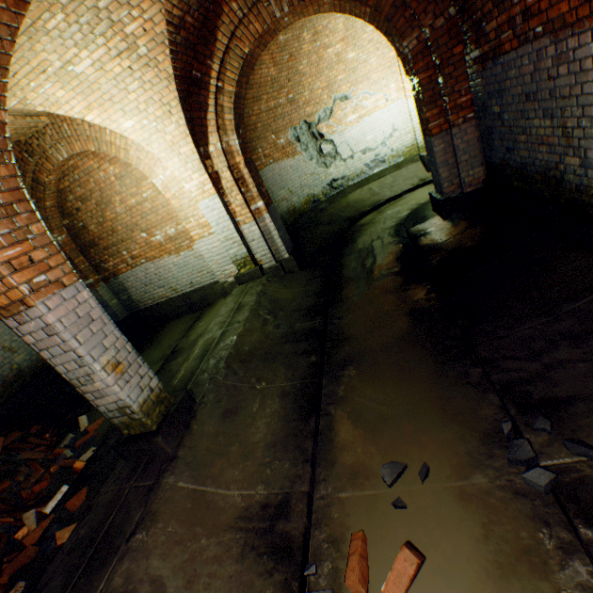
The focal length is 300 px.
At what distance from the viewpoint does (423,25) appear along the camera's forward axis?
430 centimetres

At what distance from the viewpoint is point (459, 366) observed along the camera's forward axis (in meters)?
3.01

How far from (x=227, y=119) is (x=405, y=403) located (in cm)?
536

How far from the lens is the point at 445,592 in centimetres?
175

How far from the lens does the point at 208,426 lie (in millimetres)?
3237

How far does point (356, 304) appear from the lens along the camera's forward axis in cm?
485

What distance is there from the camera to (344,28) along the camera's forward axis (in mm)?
7619

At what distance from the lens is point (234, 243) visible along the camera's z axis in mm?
6258

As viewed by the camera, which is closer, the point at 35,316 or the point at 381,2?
the point at 35,316

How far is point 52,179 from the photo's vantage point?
21.3ft

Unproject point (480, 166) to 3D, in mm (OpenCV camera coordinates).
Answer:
(3107, -2201, 5079)

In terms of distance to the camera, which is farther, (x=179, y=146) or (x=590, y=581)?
(x=179, y=146)

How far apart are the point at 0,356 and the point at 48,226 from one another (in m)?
2.97

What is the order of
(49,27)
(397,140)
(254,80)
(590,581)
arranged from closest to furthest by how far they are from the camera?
(590,581)
(49,27)
(254,80)
(397,140)

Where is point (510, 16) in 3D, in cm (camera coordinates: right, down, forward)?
(224, -293, 315)

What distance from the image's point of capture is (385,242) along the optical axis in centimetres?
650

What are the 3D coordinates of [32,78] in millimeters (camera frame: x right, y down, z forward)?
(-3547, -2928, 4038)

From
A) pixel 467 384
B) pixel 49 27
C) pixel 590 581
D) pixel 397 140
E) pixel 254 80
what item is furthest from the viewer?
pixel 397 140

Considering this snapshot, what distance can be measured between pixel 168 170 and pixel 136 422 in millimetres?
4694

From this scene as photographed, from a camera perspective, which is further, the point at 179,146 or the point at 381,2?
the point at 179,146

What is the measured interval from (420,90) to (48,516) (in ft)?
25.3

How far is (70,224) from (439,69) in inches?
323

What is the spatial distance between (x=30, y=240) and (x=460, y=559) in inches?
150
